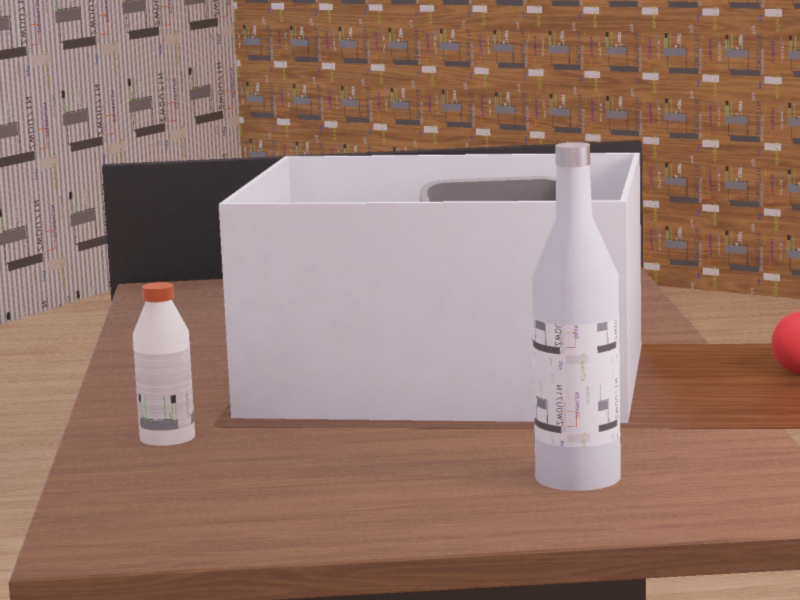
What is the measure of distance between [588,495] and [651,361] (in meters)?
0.457

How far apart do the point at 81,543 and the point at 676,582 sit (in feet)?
6.092

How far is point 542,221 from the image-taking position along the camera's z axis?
6.193ft

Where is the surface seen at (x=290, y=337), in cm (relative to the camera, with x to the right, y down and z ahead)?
(-10.9, 3.7, 195.6)

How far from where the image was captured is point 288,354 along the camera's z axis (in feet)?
6.430

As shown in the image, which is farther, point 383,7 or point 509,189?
point 383,7

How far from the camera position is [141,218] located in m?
2.615

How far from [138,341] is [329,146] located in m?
4.179

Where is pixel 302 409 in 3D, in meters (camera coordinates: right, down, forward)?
(-0.098, 0.110, 1.971)

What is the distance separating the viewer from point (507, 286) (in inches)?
75.11

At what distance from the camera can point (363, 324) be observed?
194.0cm

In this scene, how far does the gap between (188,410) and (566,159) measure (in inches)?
18.67

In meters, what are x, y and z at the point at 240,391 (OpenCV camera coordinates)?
(-0.161, 0.092, 1.977)

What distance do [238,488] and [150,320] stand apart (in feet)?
0.700

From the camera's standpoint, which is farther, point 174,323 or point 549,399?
point 174,323

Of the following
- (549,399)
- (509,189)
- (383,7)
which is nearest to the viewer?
(549,399)

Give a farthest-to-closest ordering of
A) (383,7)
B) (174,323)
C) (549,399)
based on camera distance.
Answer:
(383,7), (174,323), (549,399)

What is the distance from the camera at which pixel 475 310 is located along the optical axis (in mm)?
1918

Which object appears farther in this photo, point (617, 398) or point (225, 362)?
point (225, 362)

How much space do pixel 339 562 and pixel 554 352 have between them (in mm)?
278

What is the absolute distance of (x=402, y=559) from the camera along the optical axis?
5.173 ft

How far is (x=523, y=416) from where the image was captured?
1935 mm

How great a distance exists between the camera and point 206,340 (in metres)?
2.309
